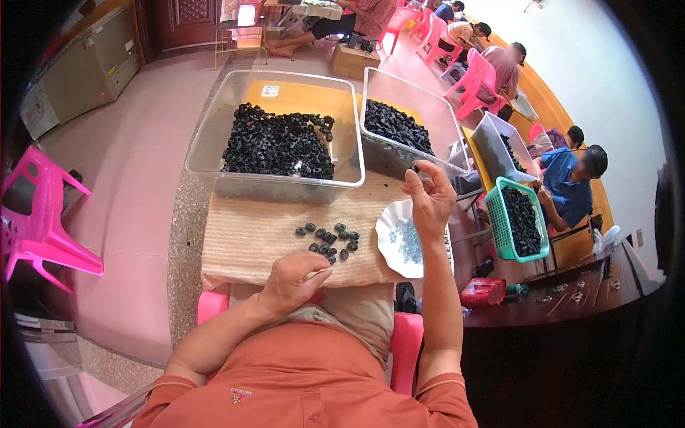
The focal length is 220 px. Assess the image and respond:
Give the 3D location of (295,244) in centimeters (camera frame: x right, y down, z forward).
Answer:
(-8.4, 5.5, 43.4)

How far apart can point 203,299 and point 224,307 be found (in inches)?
1.92

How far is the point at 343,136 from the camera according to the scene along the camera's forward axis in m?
0.528

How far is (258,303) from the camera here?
322 mm

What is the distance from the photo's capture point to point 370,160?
58.2 centimetres

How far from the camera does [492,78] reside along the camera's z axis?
1208 millimetres

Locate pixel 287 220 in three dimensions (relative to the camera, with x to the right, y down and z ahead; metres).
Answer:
(-0.102, 0.007, 0.441)

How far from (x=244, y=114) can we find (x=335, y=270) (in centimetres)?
43.8

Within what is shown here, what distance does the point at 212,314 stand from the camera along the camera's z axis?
342 mm

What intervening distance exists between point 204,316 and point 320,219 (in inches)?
12.42

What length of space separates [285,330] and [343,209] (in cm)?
28.0

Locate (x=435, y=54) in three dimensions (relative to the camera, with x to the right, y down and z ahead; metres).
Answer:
(1.316, -2.194, 2.109)

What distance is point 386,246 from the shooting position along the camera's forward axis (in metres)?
0.475

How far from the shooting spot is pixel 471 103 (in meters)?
1.548

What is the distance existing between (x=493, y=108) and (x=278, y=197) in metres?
2.058

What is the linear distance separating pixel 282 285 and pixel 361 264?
0.192 m

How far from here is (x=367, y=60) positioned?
4.290ft

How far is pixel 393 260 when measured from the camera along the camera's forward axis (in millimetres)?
467
